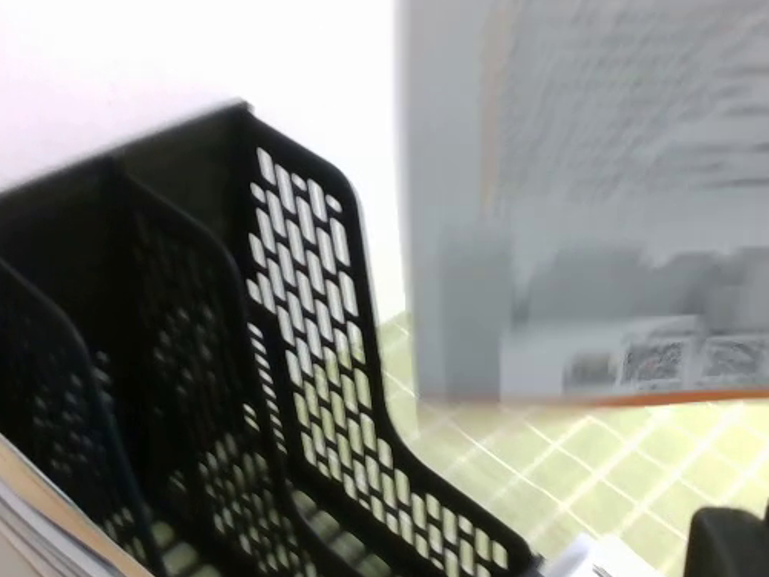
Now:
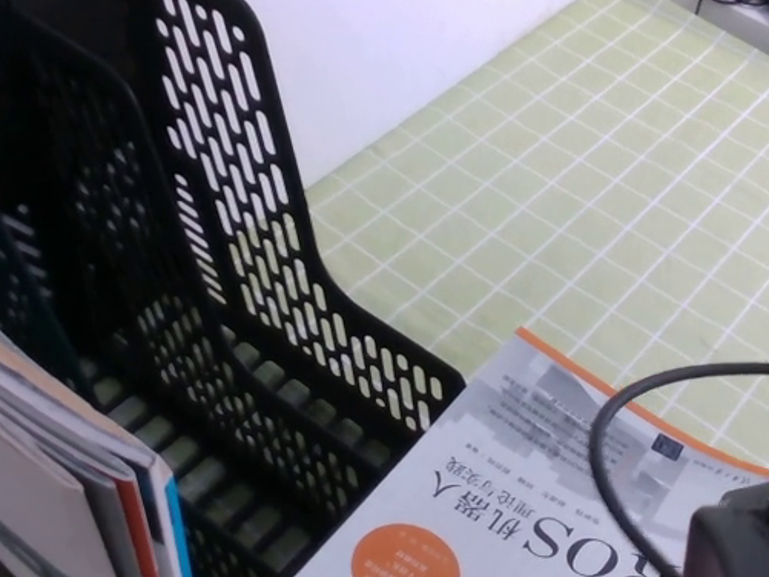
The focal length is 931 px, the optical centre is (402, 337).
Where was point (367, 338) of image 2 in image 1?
[429, 497]
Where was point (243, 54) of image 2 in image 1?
[334, 221]
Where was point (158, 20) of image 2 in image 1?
[253, 184]
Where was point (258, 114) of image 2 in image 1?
[342, 275]
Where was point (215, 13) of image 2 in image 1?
[312, 182]
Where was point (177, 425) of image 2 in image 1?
[226, 576]
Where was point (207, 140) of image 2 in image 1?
[287, 295]
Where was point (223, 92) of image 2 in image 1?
[308, 253]
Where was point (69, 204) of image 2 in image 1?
[149, 354]
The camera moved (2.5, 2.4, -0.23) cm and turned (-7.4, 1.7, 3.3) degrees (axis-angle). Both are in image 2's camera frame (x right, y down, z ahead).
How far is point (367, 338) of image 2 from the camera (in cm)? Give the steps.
In image 1: (429, 497)
Lens distortion: small
Without the rotation = (429, 497) rotated by (7.4, -1.7, -3.3) degrees = (407, 374)
Disparity in x = 407 - 367 = 40 px
Pixels from centre = 407 - 402 = 5 px
Depth = (focal length · move right - pixels from centre · move ahead) / disparity = (931 · 2.5 - 5 · (-0.23)) / 40 = (2327.5 - (-1.15)) / 40 = 2328.65 / 40 = 58.2 cm
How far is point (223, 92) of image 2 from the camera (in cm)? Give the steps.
In image 1: (308, 253)
Lens distortion: small
Without the rotation = (308, 253) rotated by (7.4, -1.7, -3.3) degrees = (269, 136)
Disparity in x = 269 - 223 = 46 px
Pixels from centre = 269 - 402 = -133 px
Depth = (focal length · move right - pixels from centre · move ahead) / disparity = (931 · 2.5 - (-133) · (-0.23)) / 46 = (2327.5 - 30.59) / 46 = 2296.91 / 46 = 49.9 cm
